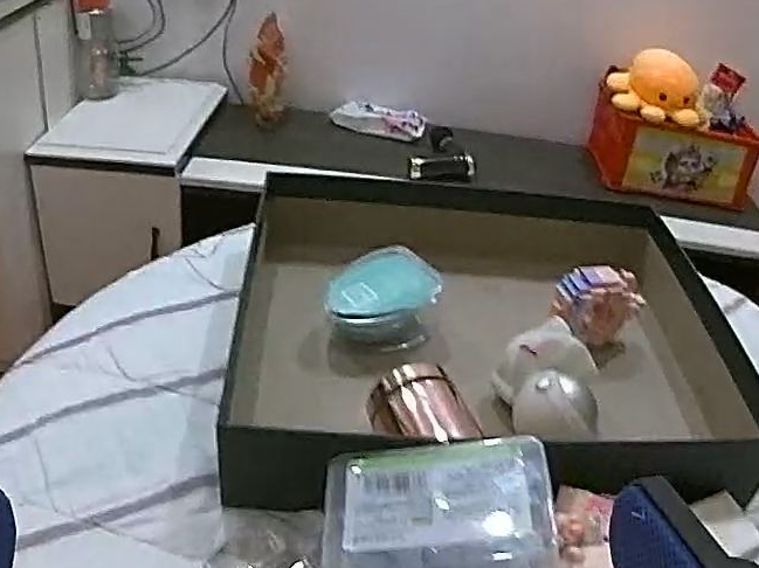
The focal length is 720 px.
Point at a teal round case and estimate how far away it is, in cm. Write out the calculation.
Pixel: (379, 297)
Opposite edges: (334, 277), (424, 314)
Span in the image = √((424 − 334)² + (314 − 277)²) = 97 px
Actual span ≈ 5.6 cm
Distance from the camera = focal length × actual span / span in the image = 720 × 5.6 / 97 = 41.6 cm
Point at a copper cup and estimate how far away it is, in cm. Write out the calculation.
Pixel: (423, 404)
Opposite edges: (367, 403), (464, 403)
Span in the image = 464 − 367 = 97 px
Actual span ≈ 4.6 cm
Distance from the camera = focal length × actual span / span in the image = 720 × 4.6 / 97 = 34.1 cm
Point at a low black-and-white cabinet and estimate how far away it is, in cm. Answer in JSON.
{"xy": [524, 164], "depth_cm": 137.8}
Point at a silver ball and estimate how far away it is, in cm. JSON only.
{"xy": [554, 402], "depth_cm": 32.6}
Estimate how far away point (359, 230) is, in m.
0.495
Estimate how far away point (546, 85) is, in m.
1.434
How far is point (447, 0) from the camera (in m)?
1.368
